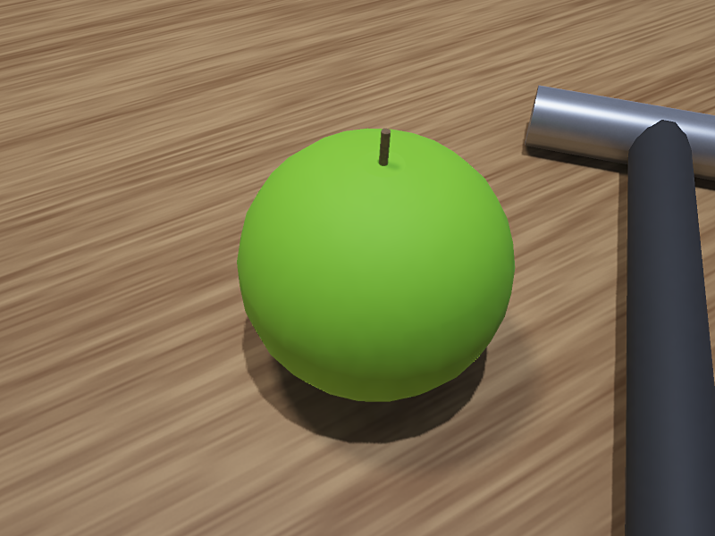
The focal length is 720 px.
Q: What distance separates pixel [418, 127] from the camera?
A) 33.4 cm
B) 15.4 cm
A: A)
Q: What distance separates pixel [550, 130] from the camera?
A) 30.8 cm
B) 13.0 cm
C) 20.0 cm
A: A)
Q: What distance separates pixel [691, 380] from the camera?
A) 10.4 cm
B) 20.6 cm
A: B)
